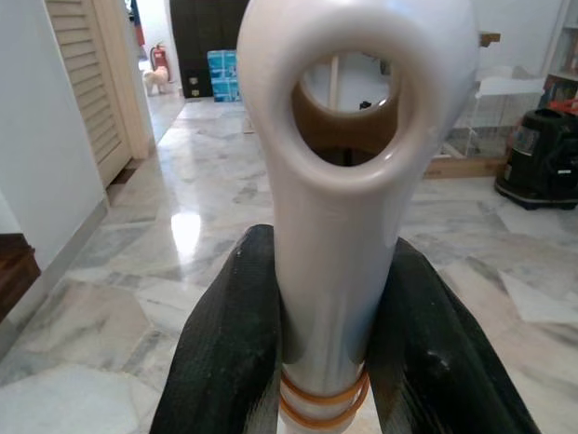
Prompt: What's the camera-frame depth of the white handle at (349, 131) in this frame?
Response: 2.5 inches.

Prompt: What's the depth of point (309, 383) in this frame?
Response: 3.2 inches.

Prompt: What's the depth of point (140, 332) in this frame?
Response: 43.7 inches.

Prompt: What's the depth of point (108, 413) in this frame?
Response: 35.7 inches.

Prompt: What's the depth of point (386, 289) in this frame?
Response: 2.9 inches.

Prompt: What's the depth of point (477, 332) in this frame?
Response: 2.6 inches.

